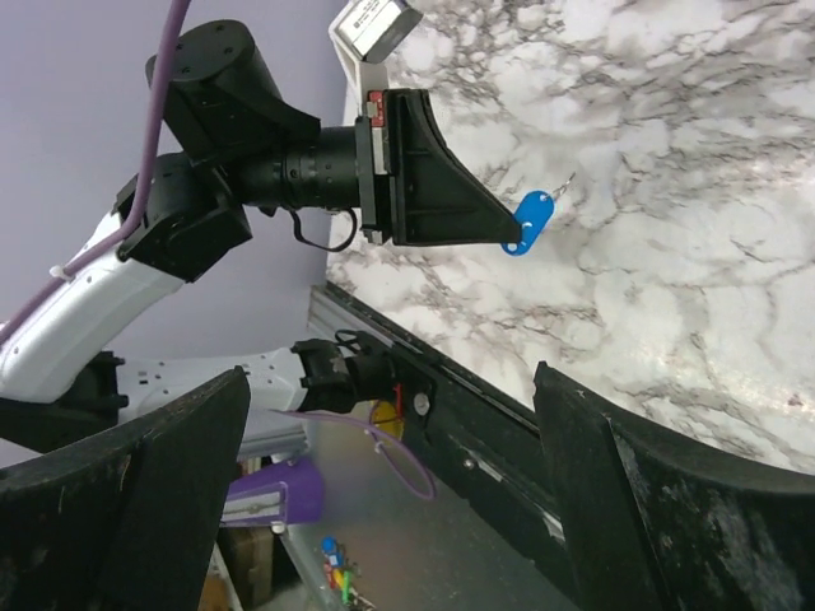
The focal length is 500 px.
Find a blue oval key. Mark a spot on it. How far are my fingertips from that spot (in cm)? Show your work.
Where the fingertips would meet: pixel (390, 374), depth ≈ 14.9 cm
Blue oval key: pixel (536, 209), depth ≈ 33.4 cm
Ahead = object depth - fingertip depth = 33.4 - 14.9 = 18.5 cm
Right of the fingertips ≈ 9.0 cm
Down from the fingertips ≈ -8.6 cm
Distance = √(ahead² + right² + down²) = √(18.5² + 9.0² + (-8.6)²) = 22.3 cm
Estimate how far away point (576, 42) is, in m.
0.438
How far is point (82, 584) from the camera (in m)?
0.071
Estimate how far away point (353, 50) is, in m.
0.292
